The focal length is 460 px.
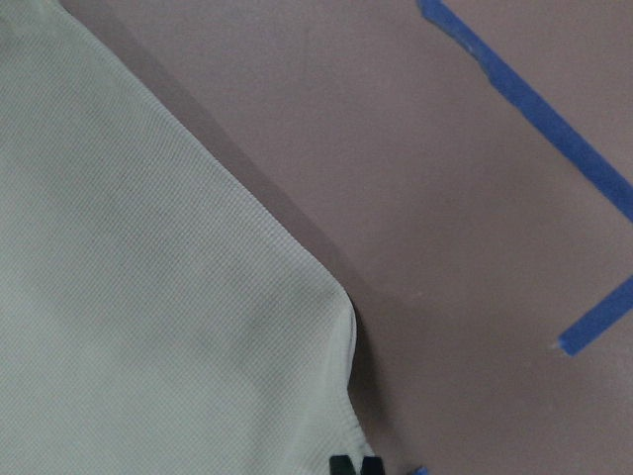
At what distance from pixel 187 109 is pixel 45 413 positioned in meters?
0.173

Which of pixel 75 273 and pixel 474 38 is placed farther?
pixel 75 273

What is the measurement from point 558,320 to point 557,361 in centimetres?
1.8

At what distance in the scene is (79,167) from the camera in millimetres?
229

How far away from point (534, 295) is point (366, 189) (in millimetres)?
84

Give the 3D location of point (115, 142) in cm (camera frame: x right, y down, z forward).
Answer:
(-10.0, -4.6, 22.5)

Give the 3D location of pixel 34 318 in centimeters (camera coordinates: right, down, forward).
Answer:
(-14.7, 4.3, 23.7)

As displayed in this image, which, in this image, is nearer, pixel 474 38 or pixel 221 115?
pixel 474 38

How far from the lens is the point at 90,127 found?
0.227 m

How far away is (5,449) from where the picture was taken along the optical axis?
244 millimetres

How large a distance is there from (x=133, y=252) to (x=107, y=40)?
4.16 inches

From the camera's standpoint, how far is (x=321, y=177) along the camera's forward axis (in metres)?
0.208

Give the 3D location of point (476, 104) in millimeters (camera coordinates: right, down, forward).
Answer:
(68, -56, 195)

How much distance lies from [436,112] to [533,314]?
9.6cm

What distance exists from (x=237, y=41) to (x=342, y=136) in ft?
0.221

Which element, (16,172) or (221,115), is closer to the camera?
(221,115)

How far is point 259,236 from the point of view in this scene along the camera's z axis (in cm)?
21.2

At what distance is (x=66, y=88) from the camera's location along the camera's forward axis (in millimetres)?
229

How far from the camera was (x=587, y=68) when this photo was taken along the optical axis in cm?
18.6

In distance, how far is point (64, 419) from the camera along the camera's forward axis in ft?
0.774

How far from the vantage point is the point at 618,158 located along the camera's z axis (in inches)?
7.30
